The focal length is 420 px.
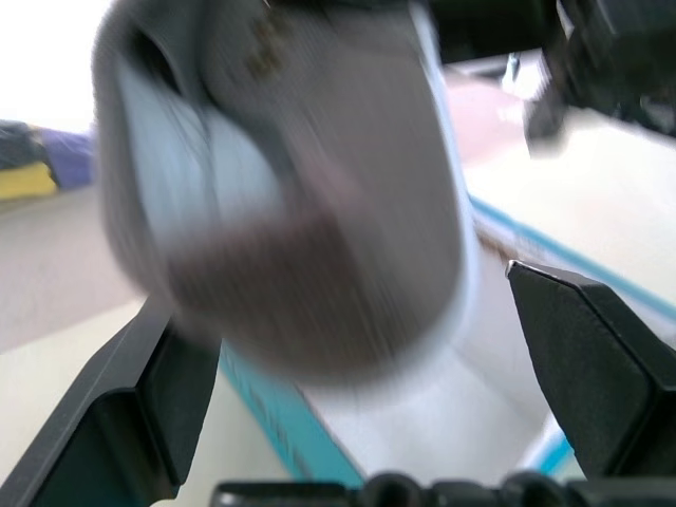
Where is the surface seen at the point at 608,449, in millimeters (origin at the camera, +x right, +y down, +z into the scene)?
(46, 33, 68)

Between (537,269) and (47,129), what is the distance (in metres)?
0.41

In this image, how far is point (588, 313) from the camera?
0.241 feet

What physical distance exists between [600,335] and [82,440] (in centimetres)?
8.3

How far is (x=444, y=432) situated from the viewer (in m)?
0.21

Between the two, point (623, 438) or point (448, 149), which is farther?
point (448, 149)

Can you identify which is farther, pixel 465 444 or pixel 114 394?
pixel 465 444

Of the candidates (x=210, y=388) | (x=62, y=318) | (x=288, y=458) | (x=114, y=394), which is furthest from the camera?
(x=62, y=318)

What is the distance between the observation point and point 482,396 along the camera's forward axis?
8.96 inches

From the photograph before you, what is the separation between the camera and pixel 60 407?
60 mm

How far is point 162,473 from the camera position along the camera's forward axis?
7.0cm

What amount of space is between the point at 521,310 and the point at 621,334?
36mm

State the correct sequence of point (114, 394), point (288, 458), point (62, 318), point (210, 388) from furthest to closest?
point (62, 318) > point (288, 458) > point (210, 388) > point (114, 394)

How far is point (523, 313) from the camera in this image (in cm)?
10.1

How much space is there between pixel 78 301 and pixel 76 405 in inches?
10.02

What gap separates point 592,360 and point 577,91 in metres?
0.10

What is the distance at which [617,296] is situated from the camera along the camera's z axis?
75mm

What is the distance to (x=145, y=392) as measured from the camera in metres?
0.06

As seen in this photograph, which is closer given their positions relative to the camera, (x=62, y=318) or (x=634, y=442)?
(x=634, y=442)

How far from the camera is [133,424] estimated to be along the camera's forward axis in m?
0.06

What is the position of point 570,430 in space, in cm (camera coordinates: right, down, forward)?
(4.5, 3.4, 7.8)

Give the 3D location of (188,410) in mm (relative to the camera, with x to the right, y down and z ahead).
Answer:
(-27, 29, 76)

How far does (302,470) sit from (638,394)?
0.17 m
